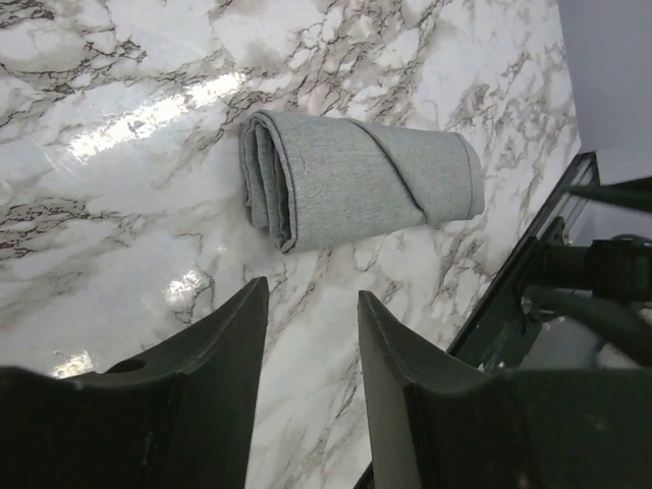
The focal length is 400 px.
Can I get the width of the narrow grey cloth case @ <329, 182> in centimeters?

8.4

what is distance of the narrow grey cloth case @ <329, 182> to the camera
Answer in centimeters.

25.6

